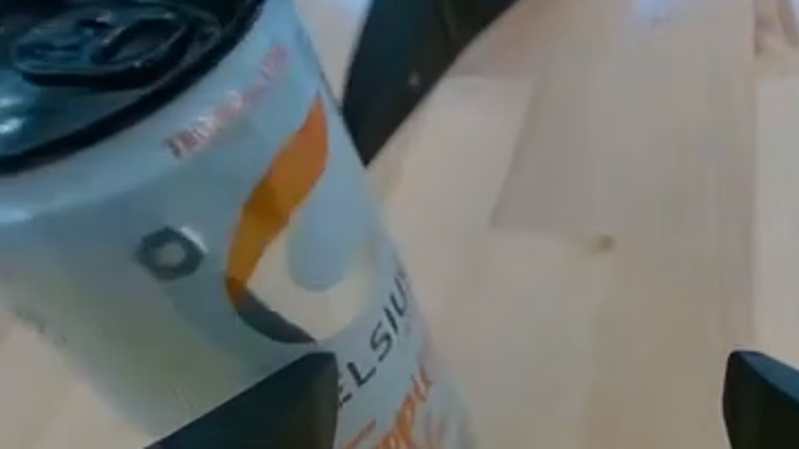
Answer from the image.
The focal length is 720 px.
If a crop mistakenly cut the lid out of the photo, which half was removed, right or left? Left
Sorting the image centre and the lid by x descending, which comes first, the centre or the object? The centre
